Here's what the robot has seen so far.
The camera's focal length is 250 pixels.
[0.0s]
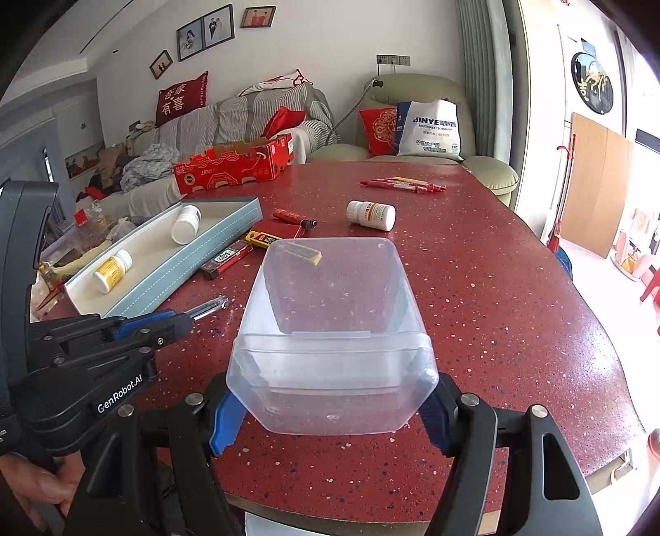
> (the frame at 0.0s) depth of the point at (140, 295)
~20.1 cm
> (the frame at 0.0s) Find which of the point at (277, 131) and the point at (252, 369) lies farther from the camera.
the point at (277, 131)
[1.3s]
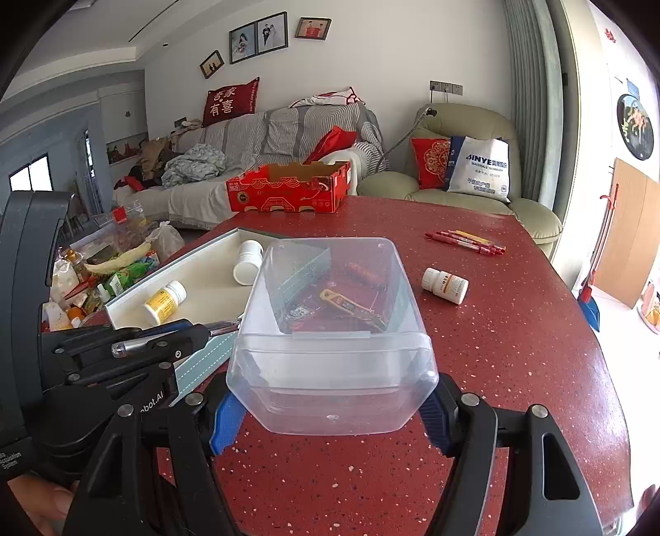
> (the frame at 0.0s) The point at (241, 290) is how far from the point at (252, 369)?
~17.9 cm
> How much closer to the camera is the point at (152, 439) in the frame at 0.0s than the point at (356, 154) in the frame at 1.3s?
110.9 cm
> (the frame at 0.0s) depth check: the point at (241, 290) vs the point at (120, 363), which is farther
the point at (241, 290)
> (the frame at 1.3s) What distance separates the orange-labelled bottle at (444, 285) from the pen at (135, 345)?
~31.7 cm
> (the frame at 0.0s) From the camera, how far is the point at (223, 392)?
~8.0 cm
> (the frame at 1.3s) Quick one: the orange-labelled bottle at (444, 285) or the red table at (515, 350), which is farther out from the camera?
the orange-labelled bottle
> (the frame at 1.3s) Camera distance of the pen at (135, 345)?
~12.1 cm
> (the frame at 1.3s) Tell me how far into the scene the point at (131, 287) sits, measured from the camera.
~29.1 cm
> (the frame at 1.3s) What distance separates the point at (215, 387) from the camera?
~8.3 cm
